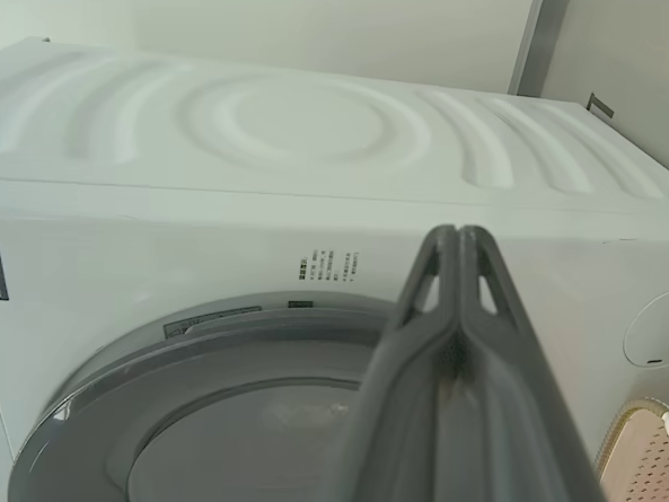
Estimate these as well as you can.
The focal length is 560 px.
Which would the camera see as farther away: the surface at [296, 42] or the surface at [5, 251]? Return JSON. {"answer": "surface at [296, 42]"}
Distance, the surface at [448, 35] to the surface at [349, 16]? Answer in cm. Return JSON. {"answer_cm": 15}
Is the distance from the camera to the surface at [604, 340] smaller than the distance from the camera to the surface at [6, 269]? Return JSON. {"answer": false}
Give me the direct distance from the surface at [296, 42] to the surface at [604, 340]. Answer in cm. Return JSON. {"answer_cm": 55}
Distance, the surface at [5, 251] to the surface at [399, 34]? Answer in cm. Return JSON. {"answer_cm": 57}
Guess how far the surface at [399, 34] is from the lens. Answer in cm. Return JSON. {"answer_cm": 75}
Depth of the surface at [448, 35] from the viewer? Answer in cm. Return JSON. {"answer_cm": 76}
